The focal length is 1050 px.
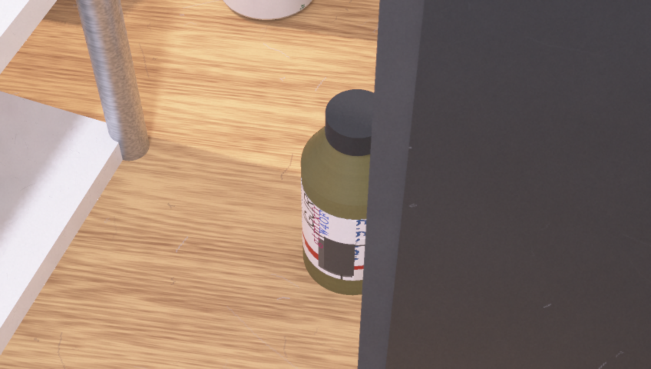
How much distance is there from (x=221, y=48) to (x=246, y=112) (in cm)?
5.8

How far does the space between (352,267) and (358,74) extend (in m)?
0.164

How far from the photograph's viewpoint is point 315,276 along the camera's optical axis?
22.02 inches

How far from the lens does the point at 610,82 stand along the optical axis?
220 millimetres

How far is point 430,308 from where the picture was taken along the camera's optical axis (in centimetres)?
30.1

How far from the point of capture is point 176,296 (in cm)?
55.7

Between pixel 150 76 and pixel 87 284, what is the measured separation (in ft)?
0.505

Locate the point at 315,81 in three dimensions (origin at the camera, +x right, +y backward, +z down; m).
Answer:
(-0.006, -0.652, -0.064)

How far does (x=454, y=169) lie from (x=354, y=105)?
23.8 centimetres

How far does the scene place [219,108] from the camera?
63.8cm

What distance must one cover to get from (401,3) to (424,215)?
0.071 meters

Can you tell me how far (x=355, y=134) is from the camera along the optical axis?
0.474 m

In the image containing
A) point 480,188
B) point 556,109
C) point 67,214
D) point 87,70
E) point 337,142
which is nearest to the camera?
point 556,109

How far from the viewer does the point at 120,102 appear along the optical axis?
57.3 cm

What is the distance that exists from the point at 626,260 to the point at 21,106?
0.437 m

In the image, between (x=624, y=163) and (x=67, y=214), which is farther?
(x=67, y=214)

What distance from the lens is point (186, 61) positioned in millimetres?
662

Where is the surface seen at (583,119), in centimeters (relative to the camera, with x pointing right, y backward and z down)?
(5.7, -23.0, -1.4)

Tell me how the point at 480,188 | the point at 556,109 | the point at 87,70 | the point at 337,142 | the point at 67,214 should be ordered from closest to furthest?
1. the point at 556,109
2. the point at 480,188
3. the point at 337,142
4. the point at 67,214
5. the point at 87,70

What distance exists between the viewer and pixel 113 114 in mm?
581

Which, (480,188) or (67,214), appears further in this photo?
(67,214)

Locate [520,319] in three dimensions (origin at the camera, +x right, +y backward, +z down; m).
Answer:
(0.056, -0.299, 0.039)
